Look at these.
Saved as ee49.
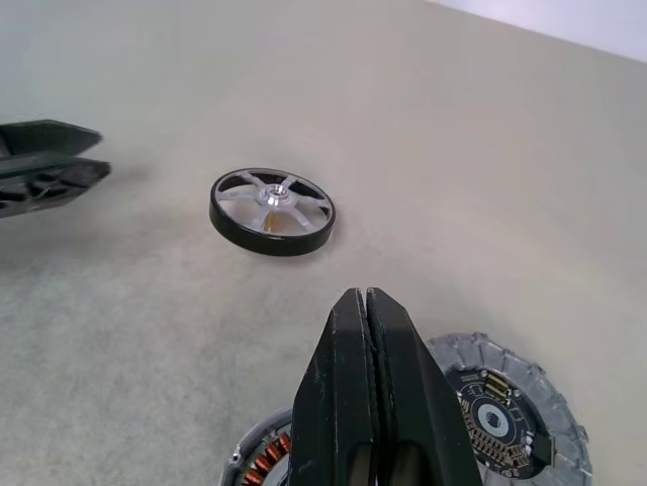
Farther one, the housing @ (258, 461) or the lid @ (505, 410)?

lid

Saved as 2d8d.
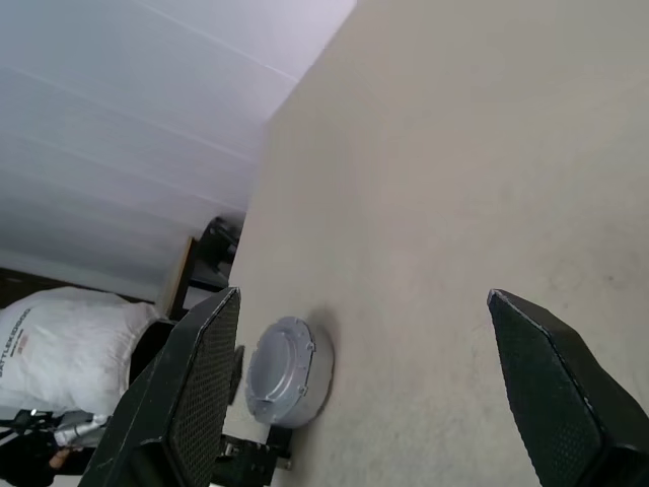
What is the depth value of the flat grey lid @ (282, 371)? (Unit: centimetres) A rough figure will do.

31

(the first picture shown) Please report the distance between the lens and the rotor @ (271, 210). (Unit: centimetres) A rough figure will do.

27

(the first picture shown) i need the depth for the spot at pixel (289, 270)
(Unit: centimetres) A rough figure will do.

25

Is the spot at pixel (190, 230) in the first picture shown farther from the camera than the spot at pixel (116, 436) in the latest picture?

Yes

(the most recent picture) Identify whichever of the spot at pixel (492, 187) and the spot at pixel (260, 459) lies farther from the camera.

spot at pixel (260, 459)

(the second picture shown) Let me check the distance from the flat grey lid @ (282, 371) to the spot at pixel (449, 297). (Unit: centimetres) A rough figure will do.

15

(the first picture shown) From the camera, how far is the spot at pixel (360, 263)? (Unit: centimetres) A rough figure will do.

26

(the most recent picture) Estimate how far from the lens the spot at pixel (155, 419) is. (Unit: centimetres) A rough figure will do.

6

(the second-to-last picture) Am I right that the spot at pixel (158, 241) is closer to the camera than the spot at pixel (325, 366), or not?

No

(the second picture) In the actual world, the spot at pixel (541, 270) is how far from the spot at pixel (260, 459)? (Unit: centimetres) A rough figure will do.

23

